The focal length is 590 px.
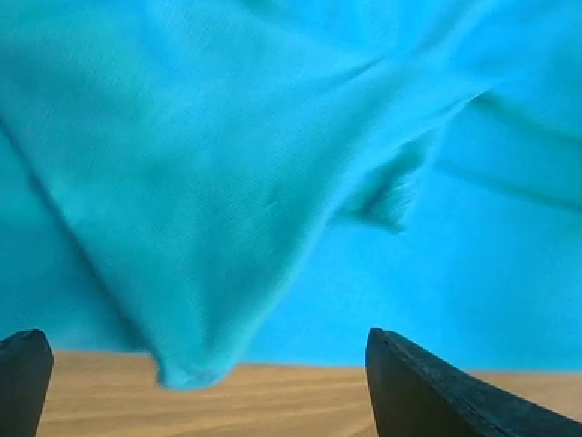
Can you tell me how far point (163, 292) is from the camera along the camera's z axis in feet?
0.670

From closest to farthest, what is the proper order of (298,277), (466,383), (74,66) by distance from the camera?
(466,383) < (74,66) < (298,277)

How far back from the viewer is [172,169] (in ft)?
0.638

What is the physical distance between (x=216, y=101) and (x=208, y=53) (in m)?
0.015

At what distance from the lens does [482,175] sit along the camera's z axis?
0.295 metres

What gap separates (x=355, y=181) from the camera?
9.19 inches

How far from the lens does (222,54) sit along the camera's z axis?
18.9cm

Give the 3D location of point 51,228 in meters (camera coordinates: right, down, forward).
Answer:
(-0.076, 0.003, 0.179)

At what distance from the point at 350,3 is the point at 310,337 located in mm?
136

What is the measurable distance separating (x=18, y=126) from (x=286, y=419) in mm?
186

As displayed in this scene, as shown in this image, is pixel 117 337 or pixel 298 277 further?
pixel 298 277

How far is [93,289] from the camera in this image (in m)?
0.195

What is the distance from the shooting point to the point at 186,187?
19.9cm

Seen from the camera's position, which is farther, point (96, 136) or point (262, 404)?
point (262, 404)

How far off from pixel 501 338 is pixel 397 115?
0.179m

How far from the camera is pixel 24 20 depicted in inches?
6.11

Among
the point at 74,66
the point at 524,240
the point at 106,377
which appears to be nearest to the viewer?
the point at 74,66

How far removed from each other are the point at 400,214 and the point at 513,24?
0.093 metres

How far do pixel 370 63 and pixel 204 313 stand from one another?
0.365 ft

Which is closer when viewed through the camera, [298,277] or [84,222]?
[84,222]

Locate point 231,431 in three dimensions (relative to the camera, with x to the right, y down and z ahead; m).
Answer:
(-0.027, 0.098, 0.260)

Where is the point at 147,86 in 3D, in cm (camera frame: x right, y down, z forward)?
(-4.4, -4.0, 17.8)

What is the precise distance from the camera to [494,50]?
0.266 m
